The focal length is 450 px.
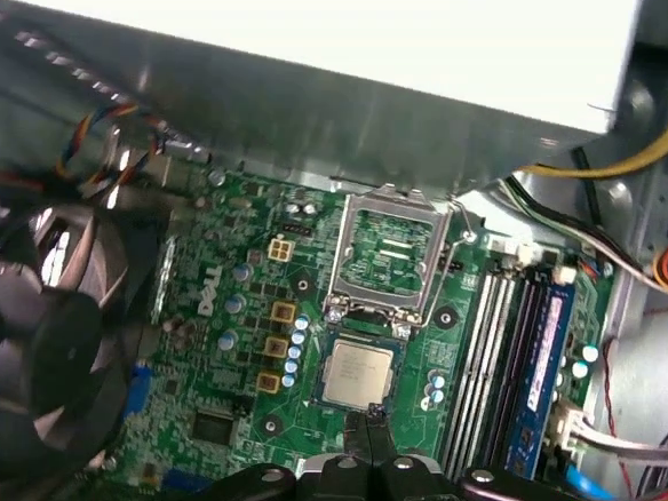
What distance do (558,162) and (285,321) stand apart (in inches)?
6.56

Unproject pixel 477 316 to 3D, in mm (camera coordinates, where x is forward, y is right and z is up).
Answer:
(230, 74, -34)

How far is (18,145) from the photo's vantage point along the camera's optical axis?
0.464 feet

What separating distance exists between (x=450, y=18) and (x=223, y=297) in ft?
0.589

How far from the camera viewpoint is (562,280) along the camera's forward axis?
20.9 centimetres

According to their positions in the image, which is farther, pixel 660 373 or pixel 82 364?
pixel 660 373

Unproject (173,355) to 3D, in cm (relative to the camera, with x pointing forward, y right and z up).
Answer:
(23.5, -8.3, -5.4)

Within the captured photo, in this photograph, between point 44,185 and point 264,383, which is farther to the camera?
point 264,383

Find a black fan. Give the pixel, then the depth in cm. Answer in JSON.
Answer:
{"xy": [42, 340], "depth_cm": 12.4}

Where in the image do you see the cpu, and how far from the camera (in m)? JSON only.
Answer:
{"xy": [358, 373], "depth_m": 0.227}

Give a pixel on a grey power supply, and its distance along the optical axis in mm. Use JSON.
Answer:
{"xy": [317, 42], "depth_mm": 91}

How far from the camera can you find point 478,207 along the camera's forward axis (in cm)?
24.0

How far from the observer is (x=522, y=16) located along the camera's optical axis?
90mm

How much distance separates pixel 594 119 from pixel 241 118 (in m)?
0.106

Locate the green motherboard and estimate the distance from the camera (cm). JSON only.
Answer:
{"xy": [225, 374], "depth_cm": 23.4}

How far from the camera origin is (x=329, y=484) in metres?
0.095

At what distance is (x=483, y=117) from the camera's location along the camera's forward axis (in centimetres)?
9.7

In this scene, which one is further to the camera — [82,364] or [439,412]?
[439,412]

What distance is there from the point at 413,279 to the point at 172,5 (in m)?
0.171

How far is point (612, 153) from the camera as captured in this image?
238 mm

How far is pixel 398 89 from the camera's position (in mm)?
93
